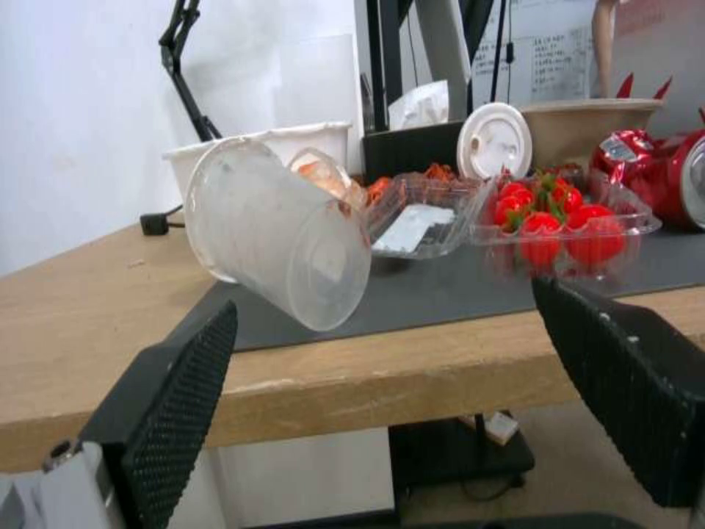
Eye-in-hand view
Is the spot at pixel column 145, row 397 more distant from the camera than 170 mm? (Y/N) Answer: N
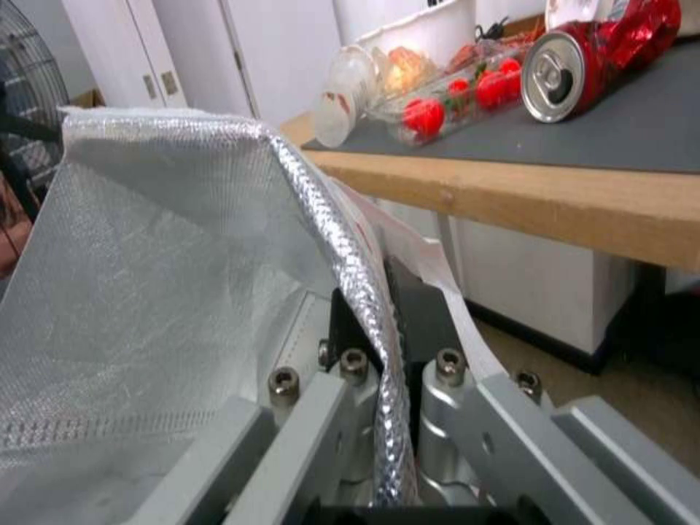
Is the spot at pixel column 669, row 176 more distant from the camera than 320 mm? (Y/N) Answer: N
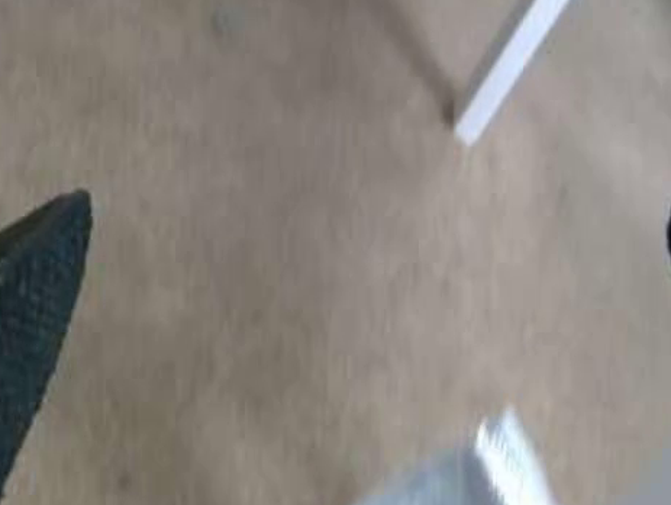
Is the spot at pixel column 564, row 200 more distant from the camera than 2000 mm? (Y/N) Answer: N
